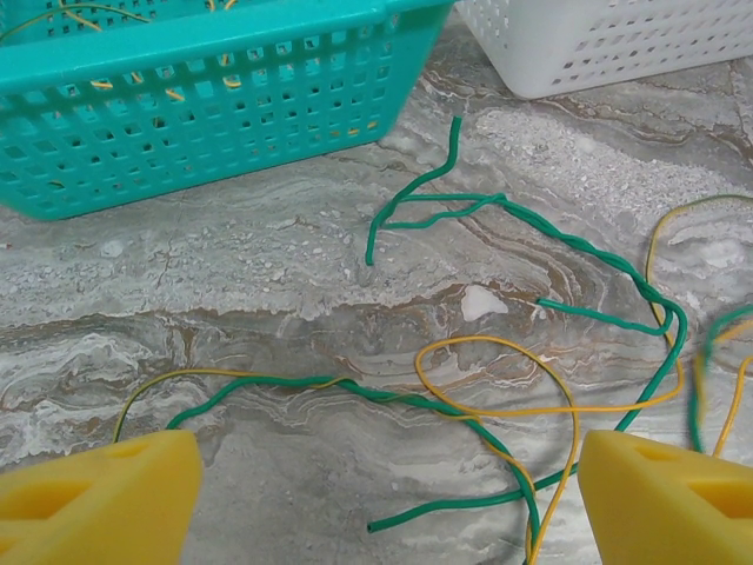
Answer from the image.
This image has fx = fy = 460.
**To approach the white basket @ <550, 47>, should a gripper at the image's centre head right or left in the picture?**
right

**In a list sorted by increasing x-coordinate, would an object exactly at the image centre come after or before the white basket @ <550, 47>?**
before

